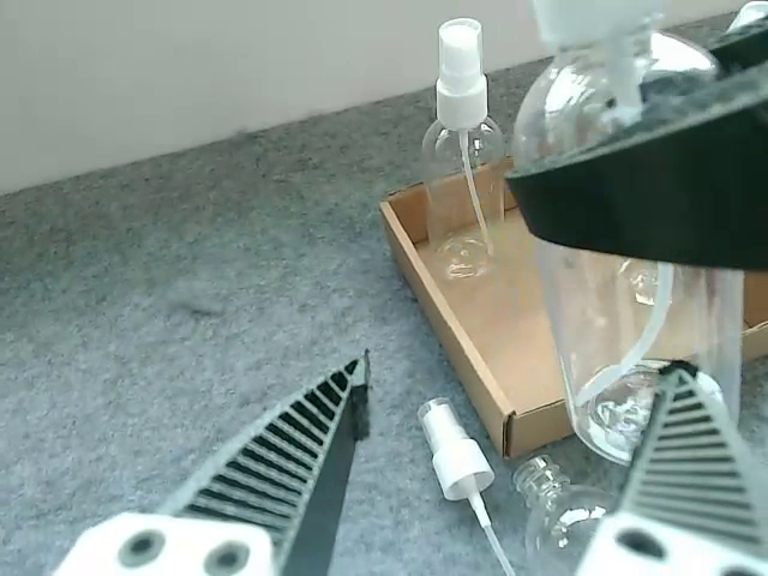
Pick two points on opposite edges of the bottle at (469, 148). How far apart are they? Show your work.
Physical span ≈ 3.8 cm
Edges: (423, 148), (503, 148)
Span in pixels = 503 - 423 = 80 px
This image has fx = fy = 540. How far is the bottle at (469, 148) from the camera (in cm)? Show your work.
Distance = focal length · physical span / span in pixels = 540 · 3.8 / 80 = 25.6 cm
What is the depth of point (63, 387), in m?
0.304
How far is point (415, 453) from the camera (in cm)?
25.2
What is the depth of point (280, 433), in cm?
10.3
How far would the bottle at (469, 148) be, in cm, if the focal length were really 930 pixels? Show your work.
Distance = focal length · physical span / span in pixels = 930 · 3.8 / 80 = 44.2 cm
